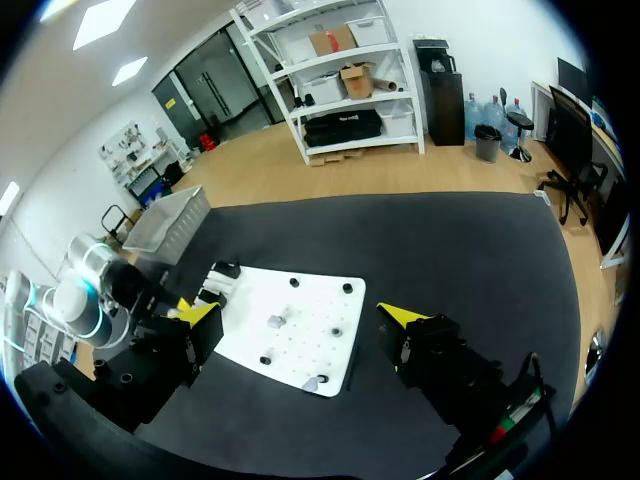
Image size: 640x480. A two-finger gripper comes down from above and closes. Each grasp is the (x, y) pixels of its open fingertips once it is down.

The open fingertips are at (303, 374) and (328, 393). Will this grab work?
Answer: Yes

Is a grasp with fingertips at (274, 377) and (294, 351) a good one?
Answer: No

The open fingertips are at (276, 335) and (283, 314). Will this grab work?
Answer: Yes

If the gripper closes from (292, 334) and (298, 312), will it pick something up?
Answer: No

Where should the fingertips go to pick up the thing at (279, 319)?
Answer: [[274, 335], [286, 314]]

